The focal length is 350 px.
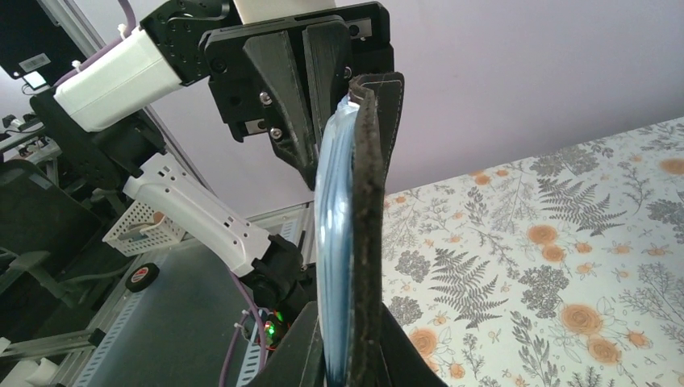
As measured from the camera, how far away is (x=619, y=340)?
0.386 meters

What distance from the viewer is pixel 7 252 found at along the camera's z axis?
5.220 feet

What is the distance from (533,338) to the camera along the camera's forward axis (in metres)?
0.421

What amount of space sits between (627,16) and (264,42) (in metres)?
0.677

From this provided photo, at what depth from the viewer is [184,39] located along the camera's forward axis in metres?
0.264

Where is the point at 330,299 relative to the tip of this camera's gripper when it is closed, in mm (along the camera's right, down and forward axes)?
(-4, -15, -31)

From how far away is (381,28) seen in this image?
0.185 meters

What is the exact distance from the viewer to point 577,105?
0.653 meters

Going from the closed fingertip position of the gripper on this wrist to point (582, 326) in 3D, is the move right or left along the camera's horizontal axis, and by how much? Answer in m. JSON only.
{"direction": "right", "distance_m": 0.285}

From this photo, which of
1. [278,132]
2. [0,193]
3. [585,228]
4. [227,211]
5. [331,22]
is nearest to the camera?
[331,22]

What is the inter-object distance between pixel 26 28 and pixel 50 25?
0.047 meters

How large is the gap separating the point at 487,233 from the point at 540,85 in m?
0.301

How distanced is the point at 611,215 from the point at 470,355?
305 mm

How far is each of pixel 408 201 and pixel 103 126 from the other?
52.7 centimetres

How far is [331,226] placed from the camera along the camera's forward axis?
6.2cm

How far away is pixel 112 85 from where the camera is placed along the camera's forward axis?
33.4 centimetres

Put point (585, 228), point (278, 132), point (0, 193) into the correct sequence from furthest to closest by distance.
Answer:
point (0, 193), point (585, 228), point (278, 132)

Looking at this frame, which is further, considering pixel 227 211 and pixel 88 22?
pixel 88 22

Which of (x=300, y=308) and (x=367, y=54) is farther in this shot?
(x=300, y=308)

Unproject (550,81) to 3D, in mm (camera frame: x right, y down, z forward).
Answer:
(380, -211, 630)

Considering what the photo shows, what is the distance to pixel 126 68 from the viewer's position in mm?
315

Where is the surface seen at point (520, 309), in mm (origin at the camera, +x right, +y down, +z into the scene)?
(234, 149, 455)

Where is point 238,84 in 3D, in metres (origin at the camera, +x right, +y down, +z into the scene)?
(-0.055, -0.059, 0.182)

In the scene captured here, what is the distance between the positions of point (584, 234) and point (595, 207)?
61 millimetres

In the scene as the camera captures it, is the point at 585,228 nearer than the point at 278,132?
No

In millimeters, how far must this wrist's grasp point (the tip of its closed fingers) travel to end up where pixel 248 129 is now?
148

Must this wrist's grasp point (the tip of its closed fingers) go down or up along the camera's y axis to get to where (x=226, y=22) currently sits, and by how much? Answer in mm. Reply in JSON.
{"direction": "up", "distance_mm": 156}
